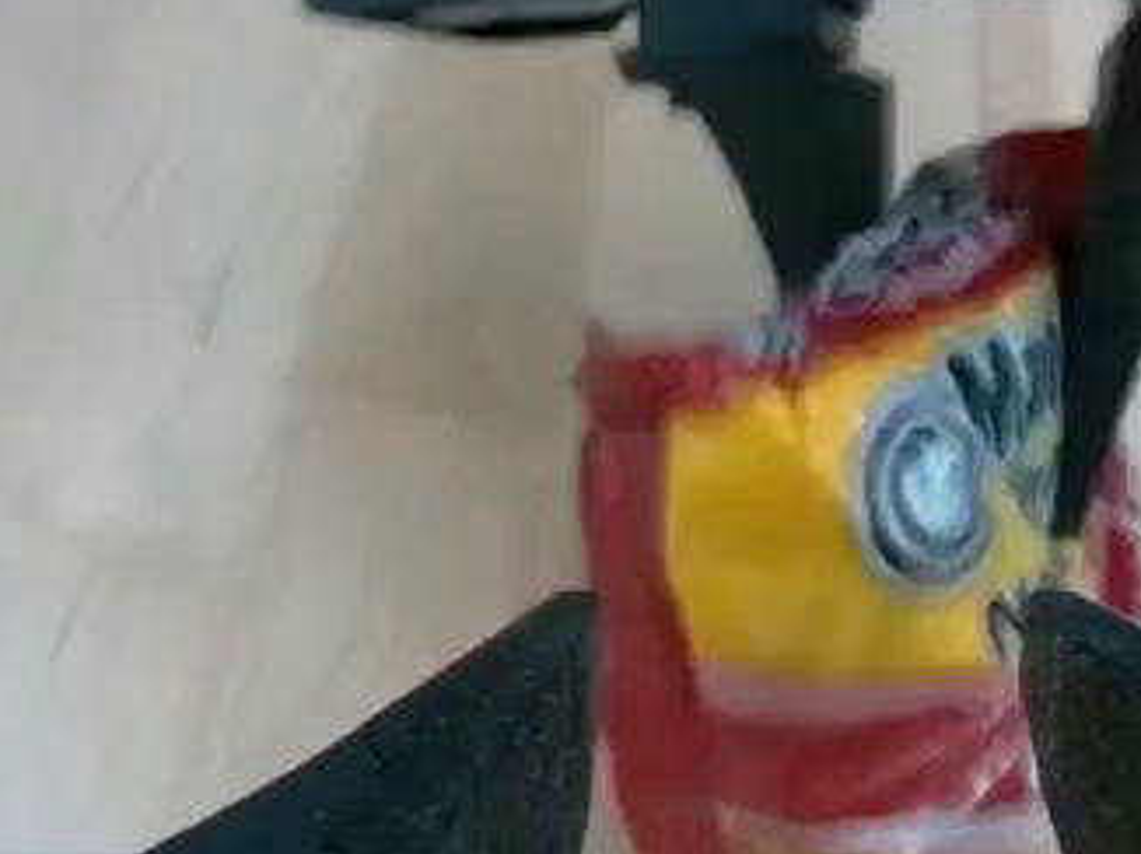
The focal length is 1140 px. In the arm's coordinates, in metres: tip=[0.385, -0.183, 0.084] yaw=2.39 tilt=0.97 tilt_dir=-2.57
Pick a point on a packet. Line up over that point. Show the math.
Packet: at (869, 533)
Going straight down, the gripper lands at: (753, 683)
Error right in the picture ~ 0.007 m
Error up in the picture ~ 0.011 m
Picture right, in the arm's axes = (cos(yaw), sin(yaw)) = (cos(2.39), sin(2.39)) = (-0.731, 0.683)
Picture up, in the arm's axes = (-sin(yaw), cos(yaw)) = (-0.683, -0.731)
Move = error right * picture right + error up * picture up = 0.007 * (-0.731, 0.683) + 0.011 * (-0.683, -0.731) = (-0.013, -0.003) m
New position = tip + move = (0.385, -0.183) + (-0.013, -0.003) = (0.372, -0.186) m
Length of the move = sqrt((-0.013)**2 + (-0.003)**2) = 0.013 m
Already lined up (within 0.02 m)? 0.013 < 0.02, so yes
